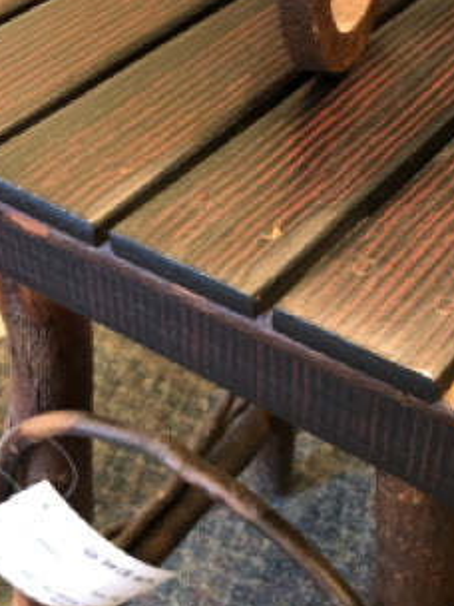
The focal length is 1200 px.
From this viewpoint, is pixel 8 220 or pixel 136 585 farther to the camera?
pixel 136 585

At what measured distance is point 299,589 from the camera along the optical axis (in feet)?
4.06

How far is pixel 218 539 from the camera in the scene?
129 centimetres

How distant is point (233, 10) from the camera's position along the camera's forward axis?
702mm

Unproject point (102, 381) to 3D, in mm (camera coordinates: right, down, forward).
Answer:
(-153, 97, 1487)

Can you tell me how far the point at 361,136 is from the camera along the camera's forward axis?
601 mm

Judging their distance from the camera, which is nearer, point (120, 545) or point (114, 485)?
point (120, 545)

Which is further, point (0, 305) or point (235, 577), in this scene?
point (235, 577)

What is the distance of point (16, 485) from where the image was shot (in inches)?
31.1

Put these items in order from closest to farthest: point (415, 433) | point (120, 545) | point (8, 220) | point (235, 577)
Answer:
point (415, 433)
point (8, 220)
point (120, 545)
point (235, 577)

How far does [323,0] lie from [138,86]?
0.35 ft

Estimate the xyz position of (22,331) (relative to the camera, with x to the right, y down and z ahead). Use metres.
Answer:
(-0.13, 0.02, 0.81)

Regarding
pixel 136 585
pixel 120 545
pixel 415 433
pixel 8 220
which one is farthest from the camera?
pixel 120 545

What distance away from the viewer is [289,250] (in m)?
0.53

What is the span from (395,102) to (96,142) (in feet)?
0.51

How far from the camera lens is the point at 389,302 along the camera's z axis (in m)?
0.51

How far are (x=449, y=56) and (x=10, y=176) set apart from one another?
0.25 meters

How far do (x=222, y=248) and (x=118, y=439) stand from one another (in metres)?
0.18

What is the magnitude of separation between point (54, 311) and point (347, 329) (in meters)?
0.34

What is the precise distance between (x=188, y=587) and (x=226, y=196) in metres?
0.76

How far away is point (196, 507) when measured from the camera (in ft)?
3.22

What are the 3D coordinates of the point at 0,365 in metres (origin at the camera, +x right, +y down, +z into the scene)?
(-0.28, 0.08, 1.52)

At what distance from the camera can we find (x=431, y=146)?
60 cm
